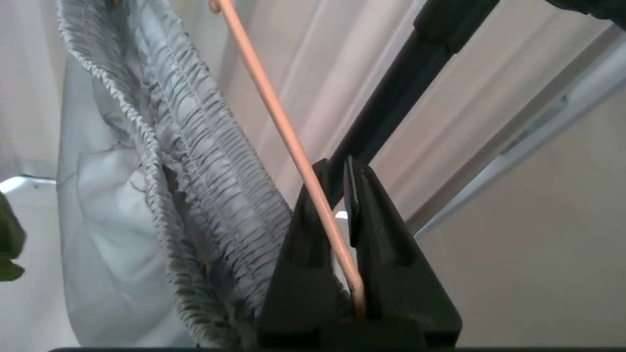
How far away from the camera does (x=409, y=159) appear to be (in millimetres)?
1309

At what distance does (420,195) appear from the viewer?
1479 mm

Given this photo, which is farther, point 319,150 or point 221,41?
point 319,150

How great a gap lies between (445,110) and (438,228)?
494 millimetres

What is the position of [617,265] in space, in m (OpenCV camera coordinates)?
(0.759, 0.224, 0.772)

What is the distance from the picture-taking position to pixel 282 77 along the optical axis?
36.75 inches

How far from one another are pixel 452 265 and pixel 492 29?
82.2cm

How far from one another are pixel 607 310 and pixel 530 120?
573 mm

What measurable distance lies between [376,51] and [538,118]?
582 mm

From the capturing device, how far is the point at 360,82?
99.5 cm

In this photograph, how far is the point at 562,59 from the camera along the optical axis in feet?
3.000

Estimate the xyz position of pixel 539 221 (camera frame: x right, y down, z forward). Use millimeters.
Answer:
(693, 141, 948)

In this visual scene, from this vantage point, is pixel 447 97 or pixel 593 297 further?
pixel 447 97

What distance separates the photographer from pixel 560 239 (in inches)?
35.05

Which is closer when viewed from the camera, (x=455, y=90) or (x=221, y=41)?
(x=221, y=41)

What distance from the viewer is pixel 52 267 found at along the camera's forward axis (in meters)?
0.922

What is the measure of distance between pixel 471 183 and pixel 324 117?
63.6cm

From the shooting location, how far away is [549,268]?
0.905 meters

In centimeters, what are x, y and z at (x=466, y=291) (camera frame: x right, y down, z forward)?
(56.1, 42.2, 113.3)

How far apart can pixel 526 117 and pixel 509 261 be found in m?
0.477

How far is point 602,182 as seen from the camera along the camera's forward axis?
82.2cm
